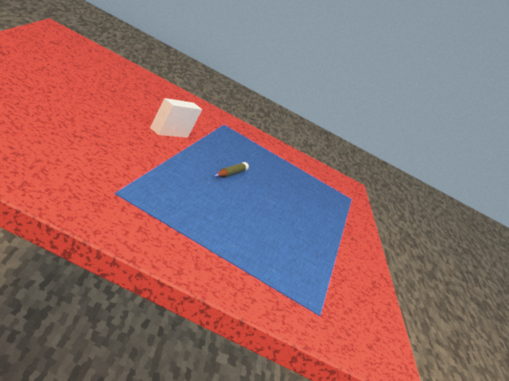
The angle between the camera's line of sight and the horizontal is 18 deg.
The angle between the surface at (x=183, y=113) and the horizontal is 90 deg.
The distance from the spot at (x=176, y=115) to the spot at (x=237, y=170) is 12.6 cm.
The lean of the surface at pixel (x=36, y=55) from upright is 90 deg.
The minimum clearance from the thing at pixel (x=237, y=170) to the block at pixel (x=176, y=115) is 9.7 cm.
